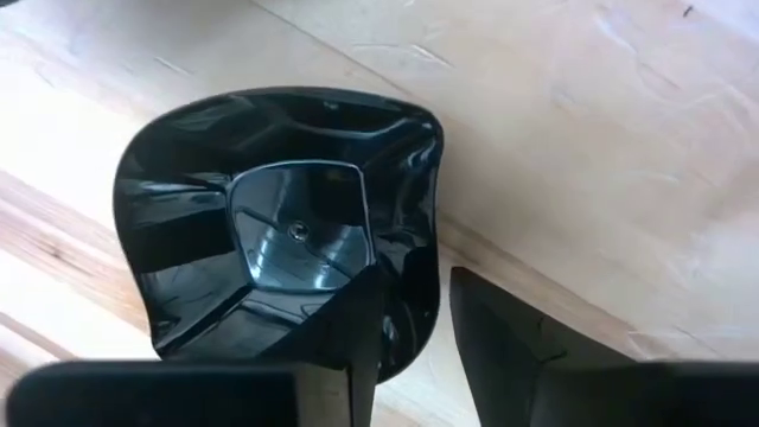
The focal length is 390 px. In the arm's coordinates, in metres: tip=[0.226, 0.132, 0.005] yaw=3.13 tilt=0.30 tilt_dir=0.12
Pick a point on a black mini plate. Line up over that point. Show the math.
Black mini plate: at (285, 225)
Where the gripper would land: (417, 282)
Gap right in the picture ≈ -0.037 m
Gap up in the picture ≈ 0.015 m
Picture right, in the arm's axes = (cos(yaw), sin(yaw)) = (cos(3.13), sin(3.13)) = (-1.000, 0.012)
Picture up, in the arm's axes = (-sin(yaw), cos(yaw)) = (-0.012, -1.000)
Move = gap right × picture right + gap up × picture up = -0.037 × (-1.000, 0.012) + 0.015 × (-0.012, -1.000) = (0.037, -0.015) m
Target = tip + move = (0.226, 0.132) + (0.037, -0.015) = (0.263, 0.117) m
Length of the move = √(0.037² + (-0.015)²) = 0.040 m
Lined up before the move (within 0.02 m)? 0.040 ≥ 0.02, so no
